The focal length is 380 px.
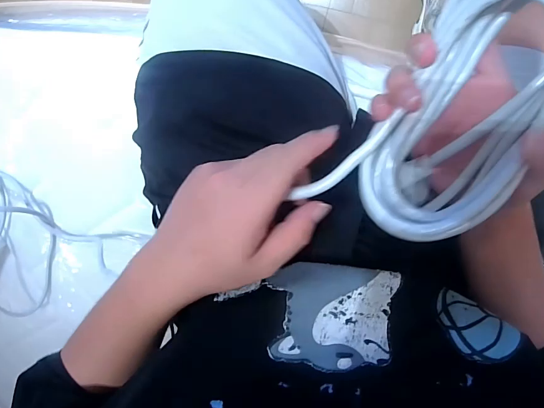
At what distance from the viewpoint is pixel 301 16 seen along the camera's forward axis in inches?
13.58

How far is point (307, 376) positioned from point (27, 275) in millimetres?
603

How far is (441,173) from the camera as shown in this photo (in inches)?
9.56

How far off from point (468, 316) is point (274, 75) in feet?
0.823

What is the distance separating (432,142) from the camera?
24.6cm

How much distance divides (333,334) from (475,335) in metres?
0.110

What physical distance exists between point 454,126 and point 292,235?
0.435 feet

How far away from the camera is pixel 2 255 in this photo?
0.587m

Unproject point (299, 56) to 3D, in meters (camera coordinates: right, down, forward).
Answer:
(0.023, -0.131, 0.325)

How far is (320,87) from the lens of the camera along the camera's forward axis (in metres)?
0.336

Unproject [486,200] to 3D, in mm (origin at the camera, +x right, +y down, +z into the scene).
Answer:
(125, -2, 199)

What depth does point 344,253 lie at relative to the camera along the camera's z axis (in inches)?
12.25

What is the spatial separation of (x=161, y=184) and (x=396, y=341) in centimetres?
24.0

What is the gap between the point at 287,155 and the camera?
0.742ft

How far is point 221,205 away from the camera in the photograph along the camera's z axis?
0.750 ft

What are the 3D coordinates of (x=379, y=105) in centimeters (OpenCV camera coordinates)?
(6.5, -6.0, 22.2)

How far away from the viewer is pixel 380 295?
27.4 cm
